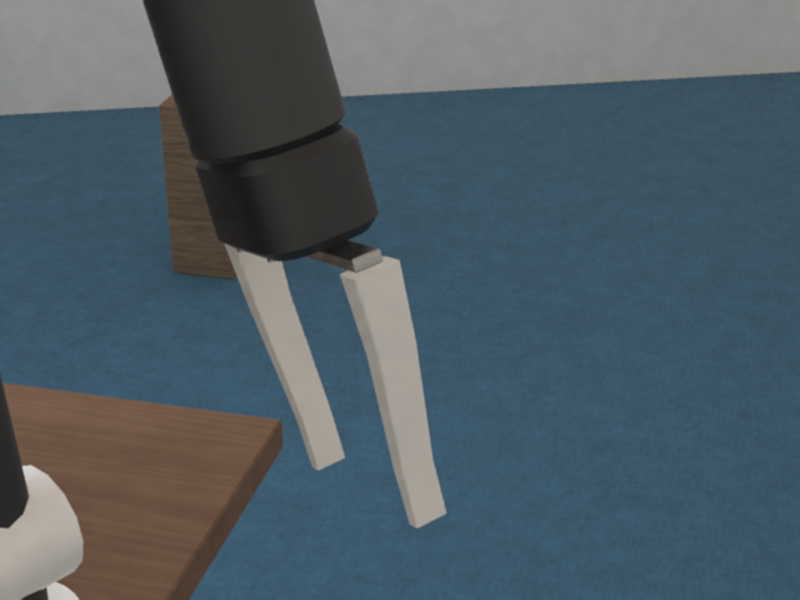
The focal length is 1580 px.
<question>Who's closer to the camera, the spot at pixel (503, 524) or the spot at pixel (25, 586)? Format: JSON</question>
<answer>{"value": "spot at pixel (25, 586)"}</answer>
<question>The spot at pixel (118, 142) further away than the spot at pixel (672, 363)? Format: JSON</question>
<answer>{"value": true}</answer>
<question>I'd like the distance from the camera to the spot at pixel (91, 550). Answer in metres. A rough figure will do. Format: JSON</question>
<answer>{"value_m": 1.2}</answer>
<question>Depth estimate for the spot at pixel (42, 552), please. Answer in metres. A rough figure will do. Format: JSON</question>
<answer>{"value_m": 1.0}</answer>
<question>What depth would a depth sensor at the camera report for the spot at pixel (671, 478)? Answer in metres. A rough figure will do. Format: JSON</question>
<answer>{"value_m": 2.5}</answer>
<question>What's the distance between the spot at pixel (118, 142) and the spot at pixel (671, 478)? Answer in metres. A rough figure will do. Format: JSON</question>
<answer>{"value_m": 1.9}</answer>
